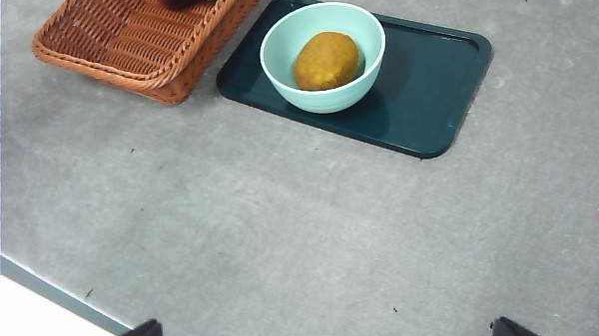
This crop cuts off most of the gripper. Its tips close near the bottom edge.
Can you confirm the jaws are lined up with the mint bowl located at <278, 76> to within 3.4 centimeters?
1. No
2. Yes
1
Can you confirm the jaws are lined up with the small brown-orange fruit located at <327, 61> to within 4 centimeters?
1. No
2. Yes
1
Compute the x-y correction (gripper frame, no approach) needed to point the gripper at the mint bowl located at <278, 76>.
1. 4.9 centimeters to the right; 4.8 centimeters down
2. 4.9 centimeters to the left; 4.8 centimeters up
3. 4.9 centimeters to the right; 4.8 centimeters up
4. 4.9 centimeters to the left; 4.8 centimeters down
2
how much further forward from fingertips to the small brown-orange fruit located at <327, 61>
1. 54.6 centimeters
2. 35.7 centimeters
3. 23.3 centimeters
2
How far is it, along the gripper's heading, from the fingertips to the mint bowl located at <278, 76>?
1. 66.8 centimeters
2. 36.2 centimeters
2
